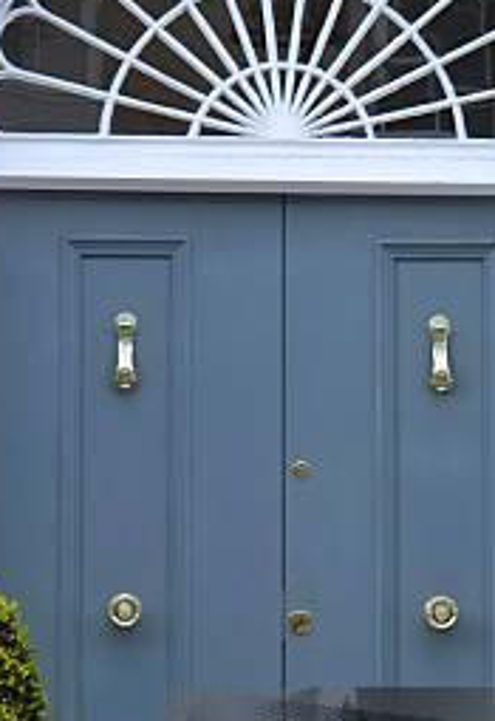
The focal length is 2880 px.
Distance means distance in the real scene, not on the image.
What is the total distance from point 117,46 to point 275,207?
697mm

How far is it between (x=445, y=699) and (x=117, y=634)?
1010 millimetres

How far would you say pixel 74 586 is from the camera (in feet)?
28.6

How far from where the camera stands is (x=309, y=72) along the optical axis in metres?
8.86

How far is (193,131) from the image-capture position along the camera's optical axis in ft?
29.0

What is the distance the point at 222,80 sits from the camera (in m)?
8.87

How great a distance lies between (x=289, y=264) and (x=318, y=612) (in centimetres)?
107

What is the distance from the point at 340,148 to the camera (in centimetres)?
879

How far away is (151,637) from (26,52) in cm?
183

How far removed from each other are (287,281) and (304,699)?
4.19 feet

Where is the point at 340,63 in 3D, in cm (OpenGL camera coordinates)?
(29, 91, -886)

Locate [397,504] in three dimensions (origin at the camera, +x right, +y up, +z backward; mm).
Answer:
(457, -440, -8781)

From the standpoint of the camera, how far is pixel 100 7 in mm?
8896

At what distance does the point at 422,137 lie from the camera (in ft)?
29.1

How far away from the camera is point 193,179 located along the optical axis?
8745mm

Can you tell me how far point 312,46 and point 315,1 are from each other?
0.14 m

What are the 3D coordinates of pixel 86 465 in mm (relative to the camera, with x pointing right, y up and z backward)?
(-488, -317, -8735)

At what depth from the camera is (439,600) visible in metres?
8.73
